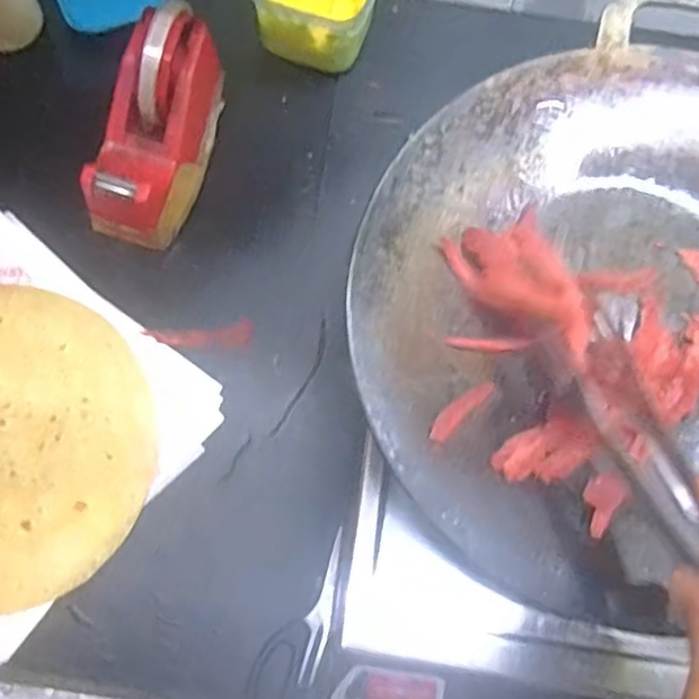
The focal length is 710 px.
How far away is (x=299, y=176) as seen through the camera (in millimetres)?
612

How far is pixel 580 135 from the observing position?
1.508 ft

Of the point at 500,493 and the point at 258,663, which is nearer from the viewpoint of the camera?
the point at 500,493

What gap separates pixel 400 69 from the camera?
649mm

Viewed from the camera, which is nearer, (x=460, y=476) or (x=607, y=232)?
(x=460, y=476)

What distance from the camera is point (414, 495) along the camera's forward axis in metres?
0.38

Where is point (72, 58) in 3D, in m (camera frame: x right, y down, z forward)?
(-0.260, -0.271, 0.662)

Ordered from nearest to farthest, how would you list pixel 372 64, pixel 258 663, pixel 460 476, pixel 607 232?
pixel 460 476 → pixel 607 232 → pixel 258 663 → pixel 372 64

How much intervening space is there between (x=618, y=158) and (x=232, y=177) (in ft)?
0.99

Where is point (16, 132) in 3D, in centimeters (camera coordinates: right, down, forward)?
(-31.6, -20.4, 66.1)

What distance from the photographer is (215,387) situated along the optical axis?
54.9 centimetres

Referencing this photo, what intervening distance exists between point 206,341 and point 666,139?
1.122 feet

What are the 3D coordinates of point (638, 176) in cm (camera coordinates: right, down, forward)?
(17.4, -10.4, 46.0)

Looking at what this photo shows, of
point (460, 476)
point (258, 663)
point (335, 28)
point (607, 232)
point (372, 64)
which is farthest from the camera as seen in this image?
point (372, 64)

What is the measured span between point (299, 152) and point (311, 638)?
0.39 meters

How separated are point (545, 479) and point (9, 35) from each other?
0.57m

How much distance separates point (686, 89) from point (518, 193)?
0.403 ft

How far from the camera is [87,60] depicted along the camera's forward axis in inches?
26.45

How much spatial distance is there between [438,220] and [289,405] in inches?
7.68

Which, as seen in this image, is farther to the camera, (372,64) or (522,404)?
(372,64)

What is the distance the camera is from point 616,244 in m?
0.45

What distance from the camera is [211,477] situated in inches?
20.90

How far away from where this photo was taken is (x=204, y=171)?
589mm
